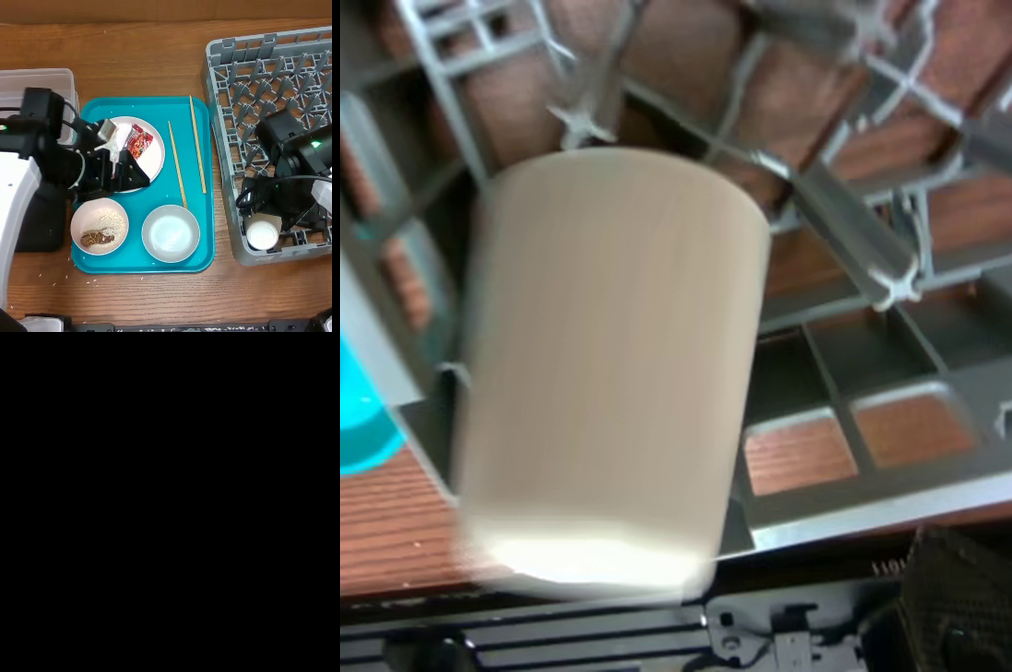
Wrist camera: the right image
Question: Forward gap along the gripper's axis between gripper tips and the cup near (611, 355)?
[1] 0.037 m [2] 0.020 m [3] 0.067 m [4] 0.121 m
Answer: 1

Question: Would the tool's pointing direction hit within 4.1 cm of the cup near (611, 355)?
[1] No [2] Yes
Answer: 2

